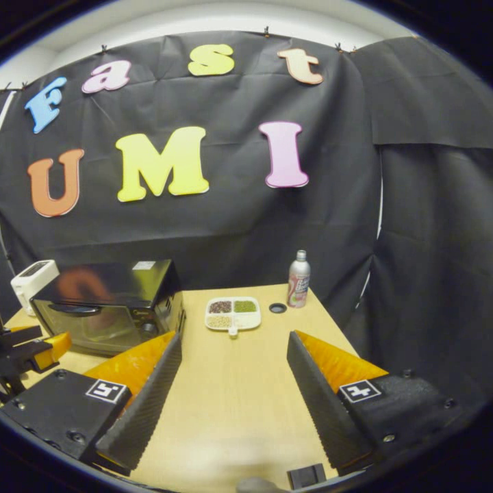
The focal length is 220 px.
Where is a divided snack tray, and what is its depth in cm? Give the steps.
Location: (231, 310)
Endpoints: (205, 316), (260, 316)
Apparent span = 260 − 205 = 55 px
True span ≈ 15.9 cm
Depth = focal length × true span ÷ apparent span = 220 × 15.9 ÷ 55 = 63.6 cm
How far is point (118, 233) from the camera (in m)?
0.746
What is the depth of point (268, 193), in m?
0.775
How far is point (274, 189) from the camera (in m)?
0.771
